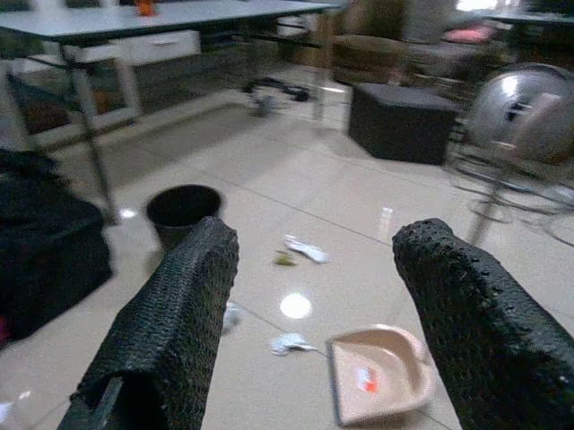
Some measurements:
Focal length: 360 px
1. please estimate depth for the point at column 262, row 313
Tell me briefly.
Around 1.038 m.
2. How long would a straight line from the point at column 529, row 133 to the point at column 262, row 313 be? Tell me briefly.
roughly 0.775 m
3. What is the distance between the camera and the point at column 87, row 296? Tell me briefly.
Roughly 1.085 m from the viewpoint.
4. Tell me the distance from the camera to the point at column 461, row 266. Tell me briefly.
Roughly 0.074 m from the viewpoint.
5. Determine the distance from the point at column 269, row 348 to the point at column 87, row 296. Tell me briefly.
0.579 m or so.
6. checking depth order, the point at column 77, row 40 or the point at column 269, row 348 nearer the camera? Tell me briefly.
The point at column 269, row 348.
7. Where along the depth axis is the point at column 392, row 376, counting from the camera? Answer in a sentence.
The camera is 0.880 m from the point at column 392, row 376.
